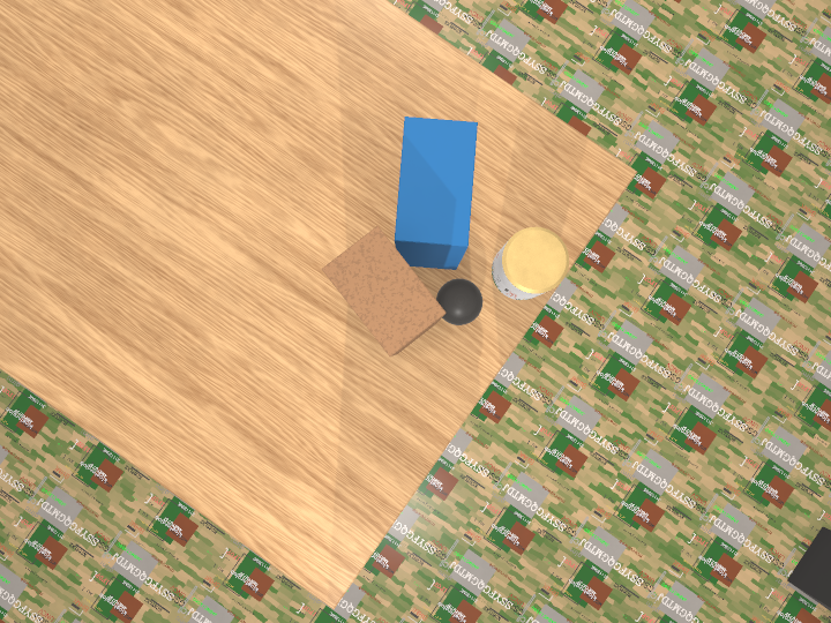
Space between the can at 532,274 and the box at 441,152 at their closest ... 44 mm
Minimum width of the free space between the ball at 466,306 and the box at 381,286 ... 7 mm
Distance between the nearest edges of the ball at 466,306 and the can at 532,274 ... 24 mm
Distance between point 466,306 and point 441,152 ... 203 mm
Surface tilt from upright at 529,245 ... 90°
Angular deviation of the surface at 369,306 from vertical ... 90°
